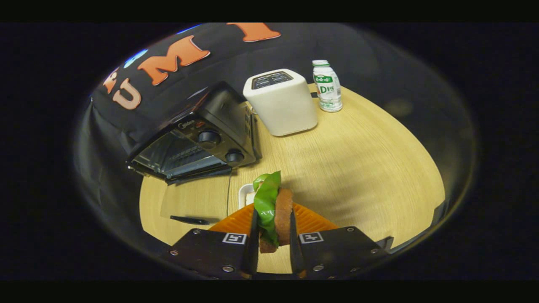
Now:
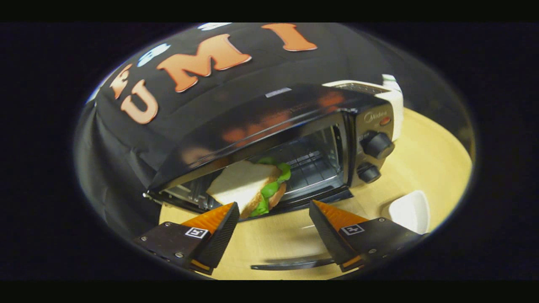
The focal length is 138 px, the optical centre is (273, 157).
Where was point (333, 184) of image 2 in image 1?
[221, 161]
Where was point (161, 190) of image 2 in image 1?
[132, 160]
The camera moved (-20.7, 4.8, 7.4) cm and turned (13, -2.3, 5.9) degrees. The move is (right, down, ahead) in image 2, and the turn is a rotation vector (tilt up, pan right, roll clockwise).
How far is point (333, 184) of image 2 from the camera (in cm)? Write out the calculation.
Same point in image 1: (221, 161)
Lens distortion: too large to triangulate
Estimated depth ≈ 21.9 cm
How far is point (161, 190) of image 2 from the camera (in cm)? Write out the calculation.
Same point in image 1: (132, 160)
Lens distortion: too large to triangulate
Estimated depth ≈ 17.5 cm
